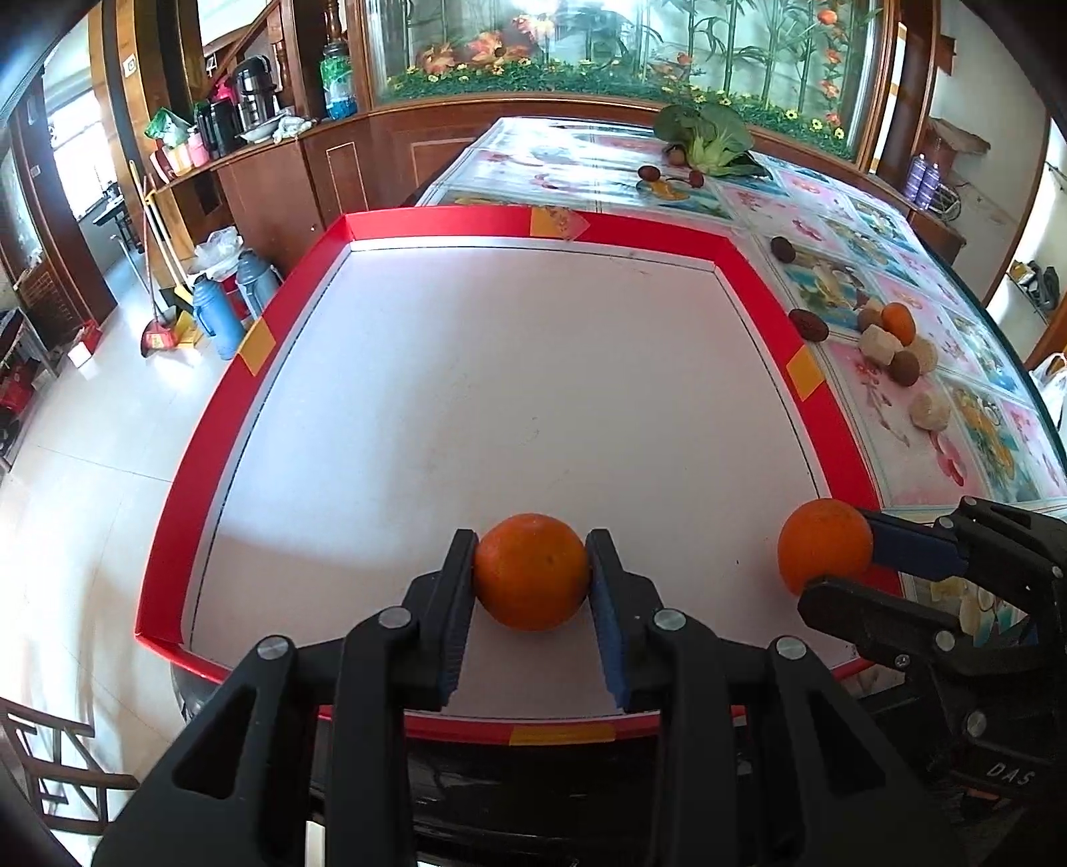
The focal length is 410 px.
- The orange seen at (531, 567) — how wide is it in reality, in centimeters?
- 3.0 cm
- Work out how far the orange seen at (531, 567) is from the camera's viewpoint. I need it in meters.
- 0.097 m
